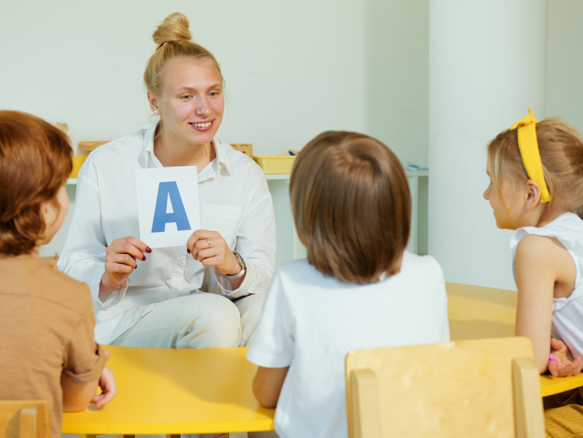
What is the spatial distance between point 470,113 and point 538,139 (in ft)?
4.83

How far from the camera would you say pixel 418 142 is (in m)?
4.05

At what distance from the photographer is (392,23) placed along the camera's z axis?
394 cm

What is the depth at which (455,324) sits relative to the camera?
1577 millimetres

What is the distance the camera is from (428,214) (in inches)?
130

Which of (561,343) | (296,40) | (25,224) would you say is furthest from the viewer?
(296,40)

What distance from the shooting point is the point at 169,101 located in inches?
74.2

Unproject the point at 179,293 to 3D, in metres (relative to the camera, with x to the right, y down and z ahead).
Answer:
(-0.37, 0.25, 1.91)

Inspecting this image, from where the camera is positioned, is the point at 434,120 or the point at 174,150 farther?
the point at 434,120

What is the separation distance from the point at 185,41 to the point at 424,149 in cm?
247

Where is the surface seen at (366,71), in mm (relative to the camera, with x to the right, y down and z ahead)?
(492, -977, 3904)

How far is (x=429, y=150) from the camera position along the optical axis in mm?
3301

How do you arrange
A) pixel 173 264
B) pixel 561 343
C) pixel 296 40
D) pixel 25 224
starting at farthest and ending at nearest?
pixel 296 40
pixel 173 264
pixel 561 343
pixel 25 224

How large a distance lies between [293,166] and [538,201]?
695mm

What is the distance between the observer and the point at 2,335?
902 mm

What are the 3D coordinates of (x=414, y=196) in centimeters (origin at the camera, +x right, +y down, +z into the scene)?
(77, -14, 373)

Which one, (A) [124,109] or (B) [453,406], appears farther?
(A) [124,109]

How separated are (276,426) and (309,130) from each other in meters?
2.93

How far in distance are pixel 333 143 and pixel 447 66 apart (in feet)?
6.98

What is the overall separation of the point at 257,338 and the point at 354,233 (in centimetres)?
25

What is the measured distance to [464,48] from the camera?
2869mm

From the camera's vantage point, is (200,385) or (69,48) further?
(69,48)

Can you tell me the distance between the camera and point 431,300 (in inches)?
42.2
